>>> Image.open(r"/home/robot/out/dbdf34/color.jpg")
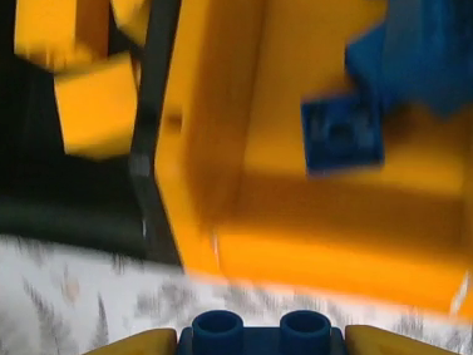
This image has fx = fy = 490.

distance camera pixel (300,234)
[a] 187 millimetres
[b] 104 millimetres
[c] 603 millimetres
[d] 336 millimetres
a
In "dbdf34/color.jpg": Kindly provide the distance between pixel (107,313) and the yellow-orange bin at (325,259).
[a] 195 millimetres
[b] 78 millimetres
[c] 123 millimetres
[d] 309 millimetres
c
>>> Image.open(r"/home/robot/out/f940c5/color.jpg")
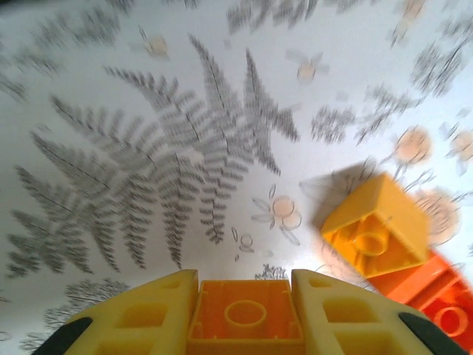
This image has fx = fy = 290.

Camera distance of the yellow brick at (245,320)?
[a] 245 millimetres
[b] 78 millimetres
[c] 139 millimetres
b
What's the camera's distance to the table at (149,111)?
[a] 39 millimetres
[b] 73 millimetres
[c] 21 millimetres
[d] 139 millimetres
d
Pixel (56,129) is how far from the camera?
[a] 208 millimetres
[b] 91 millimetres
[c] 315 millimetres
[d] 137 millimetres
d
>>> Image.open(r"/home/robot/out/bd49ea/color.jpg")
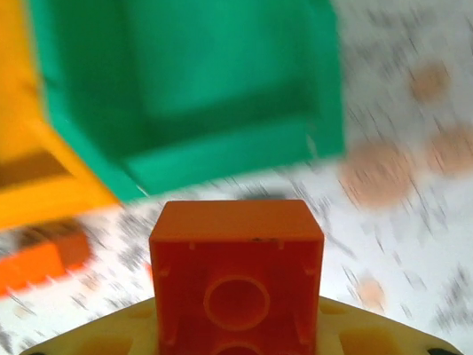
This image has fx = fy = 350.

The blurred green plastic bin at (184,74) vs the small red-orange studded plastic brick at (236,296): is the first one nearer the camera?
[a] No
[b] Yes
a
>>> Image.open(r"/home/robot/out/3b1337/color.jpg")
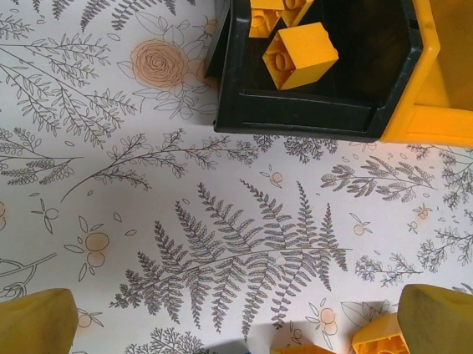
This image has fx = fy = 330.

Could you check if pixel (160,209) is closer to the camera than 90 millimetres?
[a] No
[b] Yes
a
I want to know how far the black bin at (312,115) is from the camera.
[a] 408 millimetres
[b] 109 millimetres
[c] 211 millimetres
c
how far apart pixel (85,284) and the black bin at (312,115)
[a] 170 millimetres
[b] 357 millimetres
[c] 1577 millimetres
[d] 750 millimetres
a
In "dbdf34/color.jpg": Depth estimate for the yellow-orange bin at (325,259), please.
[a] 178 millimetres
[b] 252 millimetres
a
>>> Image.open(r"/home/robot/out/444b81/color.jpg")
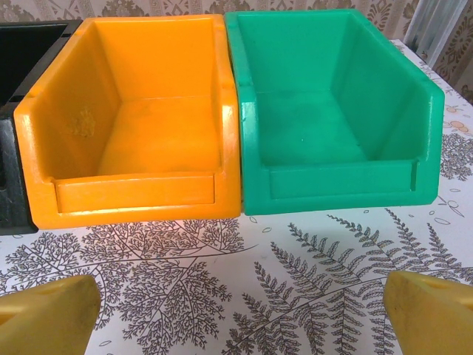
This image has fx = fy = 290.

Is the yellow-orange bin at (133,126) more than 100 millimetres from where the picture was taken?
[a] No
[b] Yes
b
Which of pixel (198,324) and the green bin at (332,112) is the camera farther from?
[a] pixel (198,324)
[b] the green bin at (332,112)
b
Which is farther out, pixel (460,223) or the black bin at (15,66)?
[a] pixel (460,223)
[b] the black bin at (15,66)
b
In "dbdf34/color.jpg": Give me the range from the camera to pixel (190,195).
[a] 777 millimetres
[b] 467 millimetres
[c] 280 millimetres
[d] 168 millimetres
d
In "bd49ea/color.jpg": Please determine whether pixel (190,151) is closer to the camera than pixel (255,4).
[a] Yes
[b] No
a
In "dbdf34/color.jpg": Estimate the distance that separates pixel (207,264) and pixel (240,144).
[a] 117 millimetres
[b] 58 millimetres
b
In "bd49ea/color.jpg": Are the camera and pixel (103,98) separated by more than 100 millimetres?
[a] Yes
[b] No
a
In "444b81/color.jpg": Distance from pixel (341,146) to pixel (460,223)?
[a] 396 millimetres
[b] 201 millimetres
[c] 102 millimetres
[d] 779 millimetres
c
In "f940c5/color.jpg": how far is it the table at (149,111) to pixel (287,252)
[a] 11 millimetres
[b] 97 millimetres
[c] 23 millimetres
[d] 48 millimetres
b
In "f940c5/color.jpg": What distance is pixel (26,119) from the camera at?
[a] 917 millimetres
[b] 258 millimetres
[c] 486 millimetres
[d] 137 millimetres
d
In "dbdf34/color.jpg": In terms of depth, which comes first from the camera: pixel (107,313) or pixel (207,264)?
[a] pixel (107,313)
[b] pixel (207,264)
b
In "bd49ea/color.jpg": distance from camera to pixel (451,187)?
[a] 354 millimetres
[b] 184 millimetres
b
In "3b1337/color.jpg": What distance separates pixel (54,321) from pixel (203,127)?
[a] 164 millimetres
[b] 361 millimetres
a
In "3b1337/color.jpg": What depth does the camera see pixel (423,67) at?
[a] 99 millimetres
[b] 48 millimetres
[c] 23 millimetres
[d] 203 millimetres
d
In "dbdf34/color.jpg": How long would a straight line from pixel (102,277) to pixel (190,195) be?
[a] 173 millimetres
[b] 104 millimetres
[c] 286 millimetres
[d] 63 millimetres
b
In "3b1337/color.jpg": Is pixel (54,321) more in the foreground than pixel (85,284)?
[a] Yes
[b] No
a
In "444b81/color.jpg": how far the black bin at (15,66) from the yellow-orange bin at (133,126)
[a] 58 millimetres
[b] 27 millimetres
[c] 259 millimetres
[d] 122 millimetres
d
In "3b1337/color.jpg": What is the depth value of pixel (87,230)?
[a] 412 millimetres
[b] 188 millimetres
b
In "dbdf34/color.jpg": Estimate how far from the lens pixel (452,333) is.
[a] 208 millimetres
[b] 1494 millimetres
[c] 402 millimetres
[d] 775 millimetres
a
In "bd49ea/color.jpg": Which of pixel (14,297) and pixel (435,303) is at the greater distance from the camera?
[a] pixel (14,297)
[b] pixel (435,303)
a
